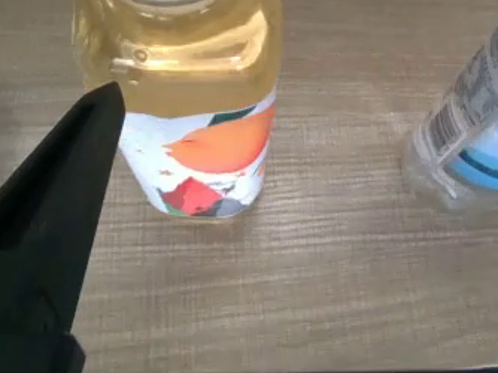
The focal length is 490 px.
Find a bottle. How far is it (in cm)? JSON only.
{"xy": [178, 11], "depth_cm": 11.4}
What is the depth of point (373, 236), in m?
0.259
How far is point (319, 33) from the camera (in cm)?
31.7
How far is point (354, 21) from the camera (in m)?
0.325
